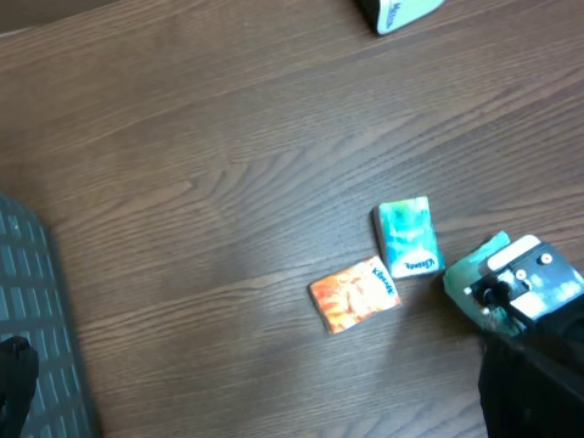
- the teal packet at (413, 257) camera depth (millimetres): 377
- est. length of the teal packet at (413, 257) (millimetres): 72
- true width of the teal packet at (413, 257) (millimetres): 50
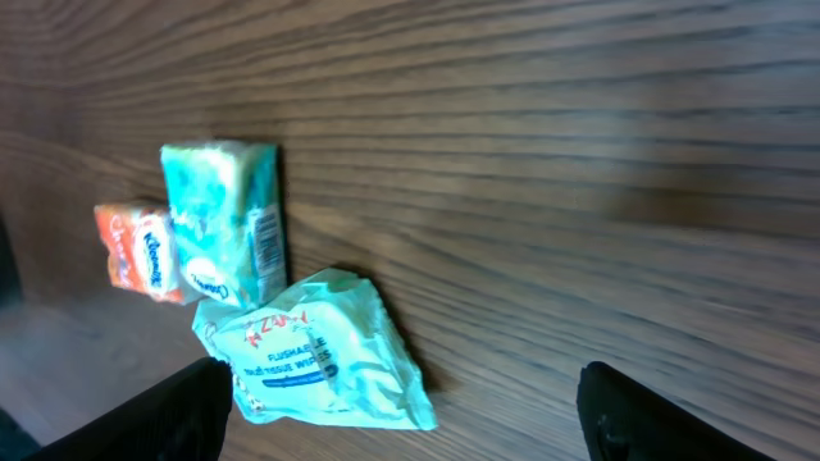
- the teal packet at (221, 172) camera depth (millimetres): 171
